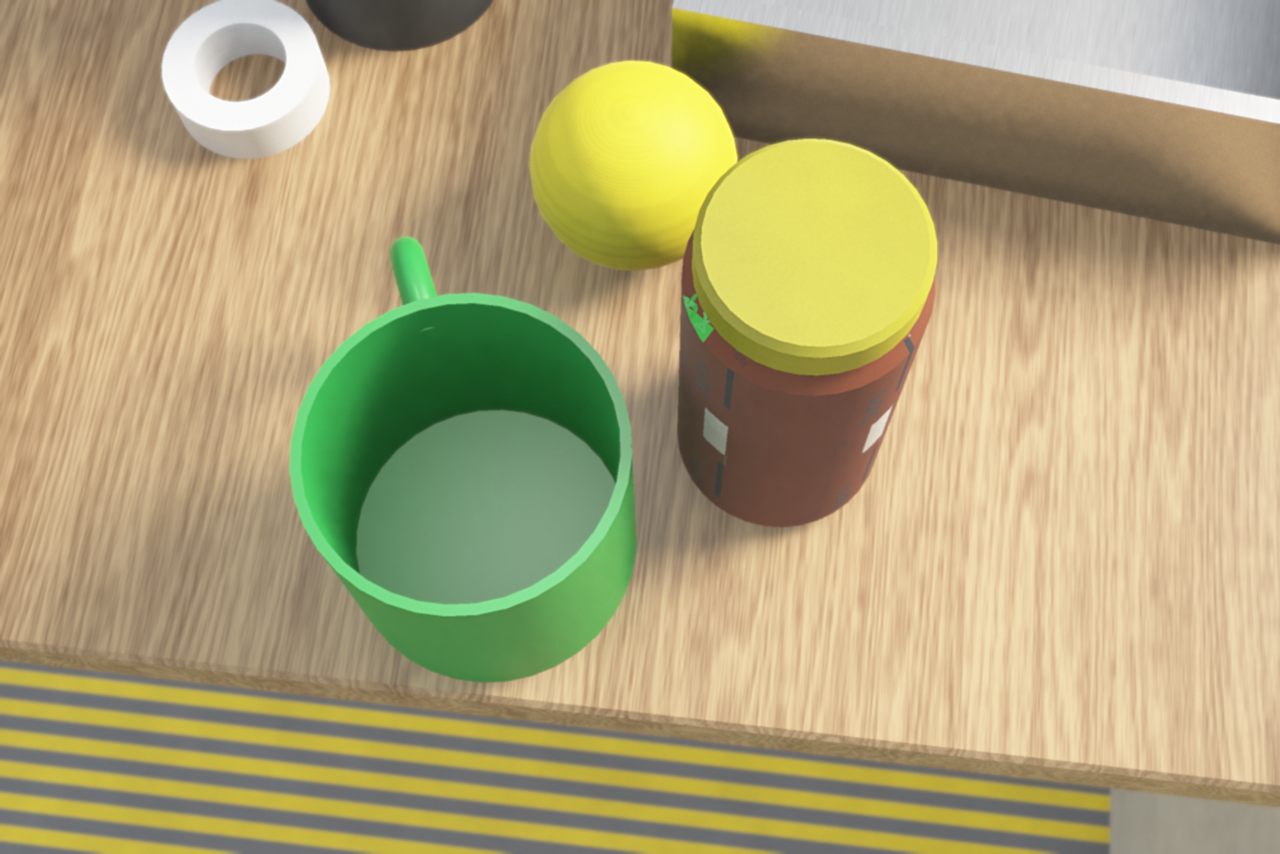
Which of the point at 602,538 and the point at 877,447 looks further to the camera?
the point at 877,447

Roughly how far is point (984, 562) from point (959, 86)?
14.9 centimetres

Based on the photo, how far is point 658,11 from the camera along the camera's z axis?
1.872 ft

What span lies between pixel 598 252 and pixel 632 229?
17 millimetres

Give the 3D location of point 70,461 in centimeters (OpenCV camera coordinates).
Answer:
(-18.5, 1.1, 51.3)

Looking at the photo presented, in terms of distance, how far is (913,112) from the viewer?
0.512m

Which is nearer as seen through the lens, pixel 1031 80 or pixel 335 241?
pixel 1031 80

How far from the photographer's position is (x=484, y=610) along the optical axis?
40.5cm

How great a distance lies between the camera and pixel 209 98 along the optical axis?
538 mm

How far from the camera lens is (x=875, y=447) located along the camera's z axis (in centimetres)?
46.1

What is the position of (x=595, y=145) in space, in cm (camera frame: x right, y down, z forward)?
(-1.3, -8.5, 47.9)

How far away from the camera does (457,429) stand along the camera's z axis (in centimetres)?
51.1

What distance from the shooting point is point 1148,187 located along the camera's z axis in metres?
0.521

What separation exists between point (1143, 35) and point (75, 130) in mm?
379

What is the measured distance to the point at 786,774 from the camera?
4.426 ft

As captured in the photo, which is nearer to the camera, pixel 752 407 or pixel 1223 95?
pixel 752 407

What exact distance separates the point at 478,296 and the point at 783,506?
0.113 meters
